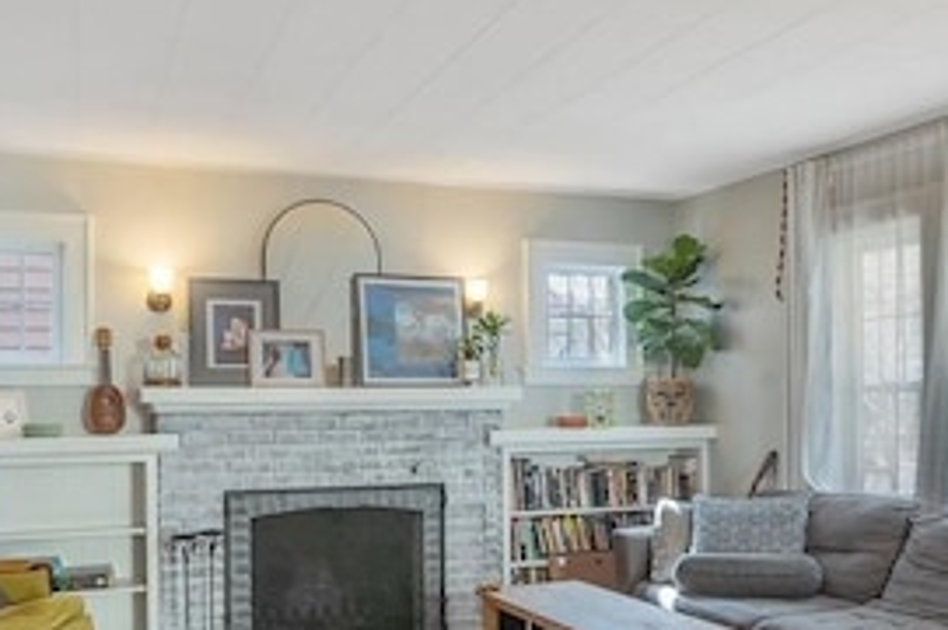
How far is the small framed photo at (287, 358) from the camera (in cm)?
538.3
